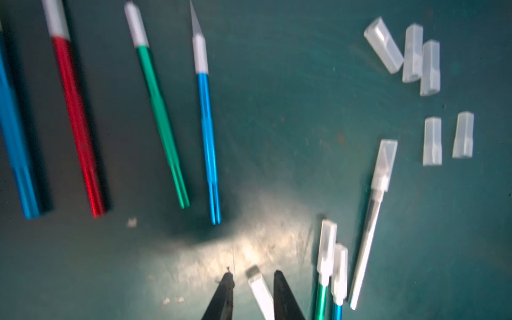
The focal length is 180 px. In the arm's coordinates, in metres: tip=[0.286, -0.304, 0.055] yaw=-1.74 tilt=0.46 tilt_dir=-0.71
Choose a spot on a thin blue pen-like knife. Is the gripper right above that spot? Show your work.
Thin blue pen-like knife: at (198, 37)
Spot straight below the gripper: (240, 237)
Gap right in the image ≈ -0.027 m
Gap up in the image ≈ 0.127 m
Image right, in the arm's axes = (cos(yaw), sin(yaw)) = (cos(-1.74), sin(-1.74)) = (-0.168, -0.986)
Image up, in the arm's axes = (-sin(yaw), cos(yaw)) = (0.986, -0.168)
Move = gap right × image right + gap up × image up = -0.027 × (-0.168, -0.986) + 0.127 × (0.986, -0.168) = (0.130, 0.005) m
New position = tip + move = (0.286, -0.304) + (0.130, 0.005) = (0.416, -0.299) m
Length of the move = √(0.130² + 0.005²) = 0.130 m
Lined up (within 0.02 m)? 0.130 ≥ 0.02, so no
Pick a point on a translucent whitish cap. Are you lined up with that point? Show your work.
Translucent whitish cap: at (388, 147)
Spot straight below the gripper: (240, 237)
Gap right in the image ≈ 0.125 m
Gap up in the image ≈ 0.064 m
Image right, in the arm's axes = (cos(yaw), sin(yaw)) = (cos(-1.74), sin(-1.74)) = (-0.168, -0.986)
Image up, in the arm's axes = (-sin(yaw), cos(yaw)) = (0.986, -0.168)
Move = gap right × image right + gap up × image up = 0.125 × (-0.168, -0.986) + 0.064 × (0.986, -0.168) = (0.042, -0.134) m
New position = tip + move = (0.286, -0.304) + (0.042, -0.134) = (0.328, -0.438) m
Length of the move = √(0.042² + (-0.134)²) = 0.140 m
Lined up (within 0.02 m)? 0.140 ≥ 0.02, so no
